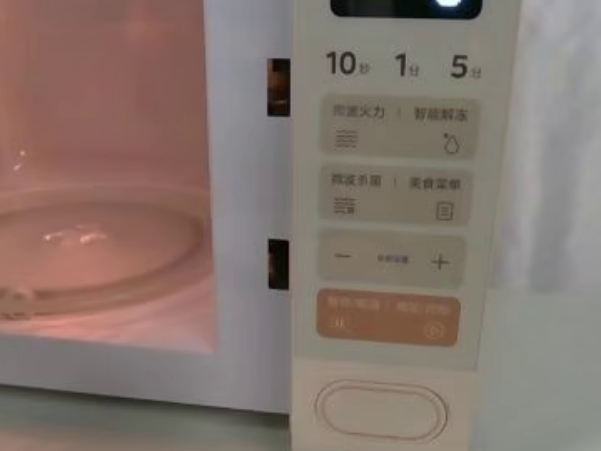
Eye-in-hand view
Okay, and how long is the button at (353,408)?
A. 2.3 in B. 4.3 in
A.
